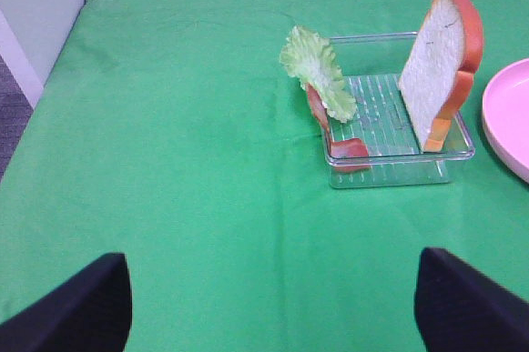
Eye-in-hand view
to line up with the gripper, the lettuce leaf should go in the frame to the left.
Which way the bread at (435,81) moves to reach the lettuce leaf, left or right in the image: left.
